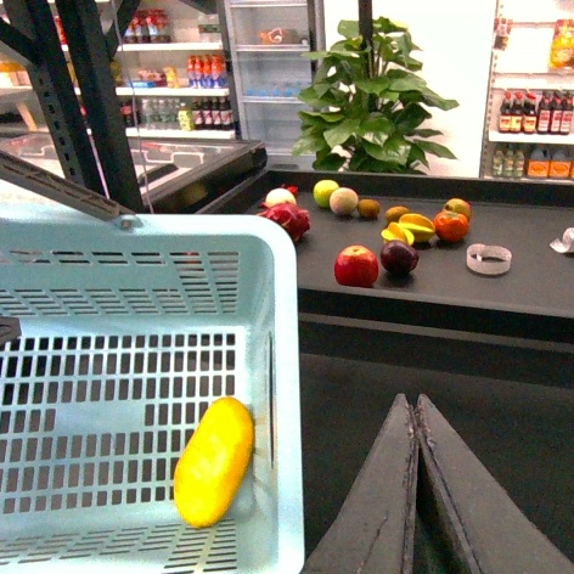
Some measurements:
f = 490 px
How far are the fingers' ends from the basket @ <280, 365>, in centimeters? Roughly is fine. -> About 27 centimeters.
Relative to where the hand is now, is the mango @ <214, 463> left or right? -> Left.
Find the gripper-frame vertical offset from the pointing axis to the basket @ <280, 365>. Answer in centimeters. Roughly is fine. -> Down by 15 centimeters.
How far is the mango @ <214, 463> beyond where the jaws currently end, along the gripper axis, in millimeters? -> About 238 millimeters.
